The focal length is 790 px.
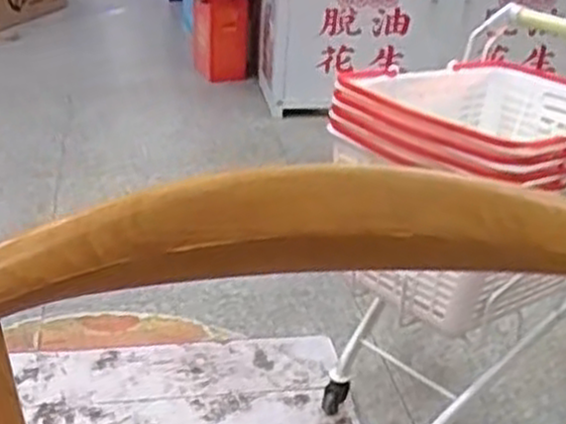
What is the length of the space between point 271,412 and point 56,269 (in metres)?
0.966

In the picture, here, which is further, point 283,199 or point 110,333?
point 110,333

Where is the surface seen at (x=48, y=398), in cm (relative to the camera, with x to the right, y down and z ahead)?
(-39.4, 31.3, 129.8)

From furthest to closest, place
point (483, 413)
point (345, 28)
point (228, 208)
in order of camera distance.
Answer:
1. point (345, 28)
2. point (483, 413)
3. point (228, 208)

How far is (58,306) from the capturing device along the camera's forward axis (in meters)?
1.475

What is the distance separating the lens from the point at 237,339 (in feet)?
4.815

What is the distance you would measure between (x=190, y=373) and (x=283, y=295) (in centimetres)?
29.2

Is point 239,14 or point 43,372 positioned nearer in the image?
point 43,372

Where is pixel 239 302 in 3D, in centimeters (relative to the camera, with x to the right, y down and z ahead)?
(-8.7, 18.1, 156.3)

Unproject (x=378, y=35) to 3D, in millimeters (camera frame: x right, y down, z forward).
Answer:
(264, -493, 2229)

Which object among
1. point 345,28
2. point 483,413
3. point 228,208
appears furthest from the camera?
point 345,28

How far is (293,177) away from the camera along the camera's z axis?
438mm

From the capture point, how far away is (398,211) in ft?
1.467

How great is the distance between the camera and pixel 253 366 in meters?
1.402

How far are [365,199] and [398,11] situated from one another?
1.822 metres

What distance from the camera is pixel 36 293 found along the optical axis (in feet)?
1.284

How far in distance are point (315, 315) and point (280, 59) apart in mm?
1053

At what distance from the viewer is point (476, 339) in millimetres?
1442

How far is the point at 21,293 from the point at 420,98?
911 mm

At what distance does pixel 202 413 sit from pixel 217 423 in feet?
0.100

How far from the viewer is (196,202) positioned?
16.78 inches

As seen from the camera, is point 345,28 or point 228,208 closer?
point 228,208

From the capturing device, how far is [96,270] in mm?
407
